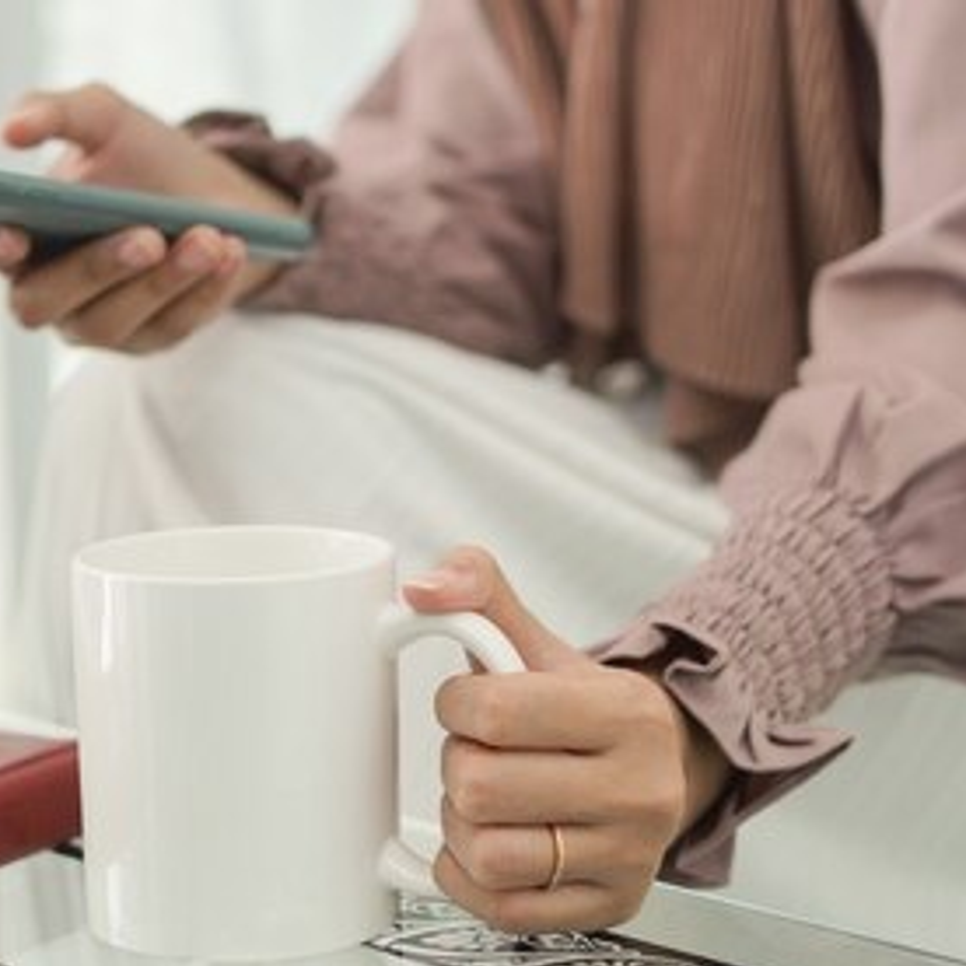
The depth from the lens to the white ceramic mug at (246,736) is 93.5 cm.
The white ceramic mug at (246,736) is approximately 9.5 cm in width.
